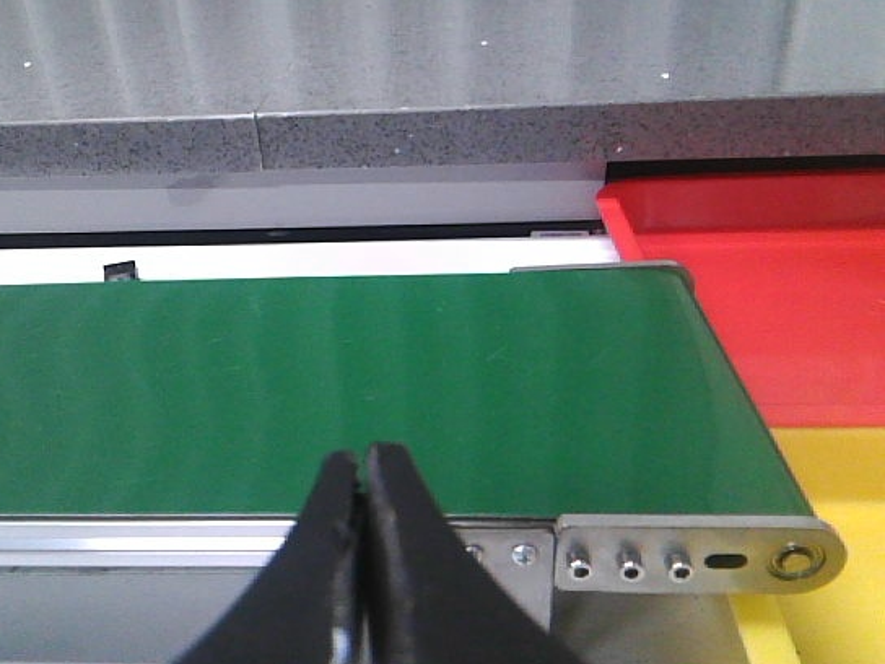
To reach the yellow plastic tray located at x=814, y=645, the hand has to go right.
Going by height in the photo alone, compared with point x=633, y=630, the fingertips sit higher.
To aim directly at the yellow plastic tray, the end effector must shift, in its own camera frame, down.
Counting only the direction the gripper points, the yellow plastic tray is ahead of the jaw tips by 11.3cm.
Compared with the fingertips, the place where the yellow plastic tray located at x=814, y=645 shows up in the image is lower.
